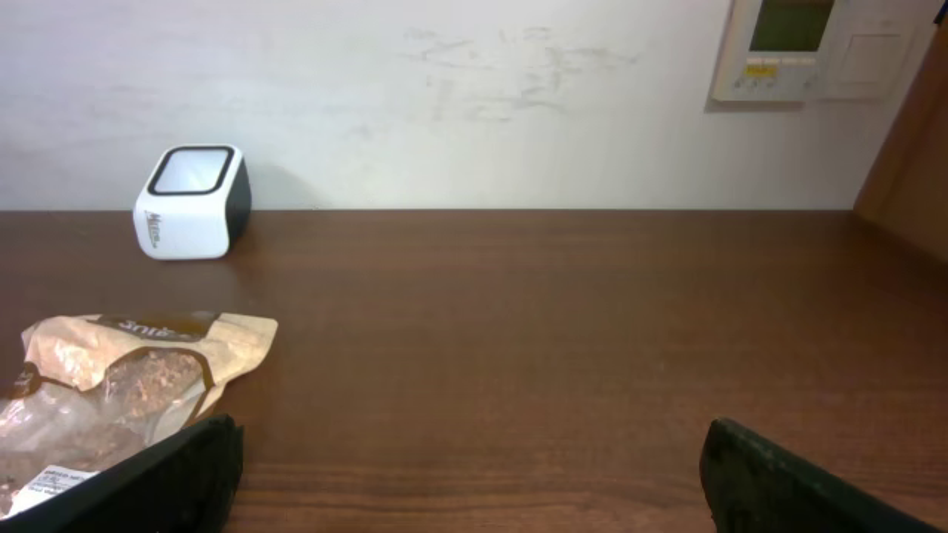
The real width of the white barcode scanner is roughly 5 inches.
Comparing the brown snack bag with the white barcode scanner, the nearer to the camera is the brown snack bag.
